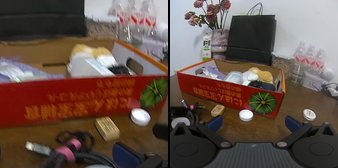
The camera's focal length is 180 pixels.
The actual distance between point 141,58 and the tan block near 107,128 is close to 0.198 meters.
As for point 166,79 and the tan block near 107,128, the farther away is point 166,79.
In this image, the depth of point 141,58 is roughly 0.360 meters.
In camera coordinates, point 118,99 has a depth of 0.253 meters.
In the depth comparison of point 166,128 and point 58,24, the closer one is point 166,128.
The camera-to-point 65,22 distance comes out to 0.493 meters.
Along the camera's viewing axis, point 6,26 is 0.454 meters out.
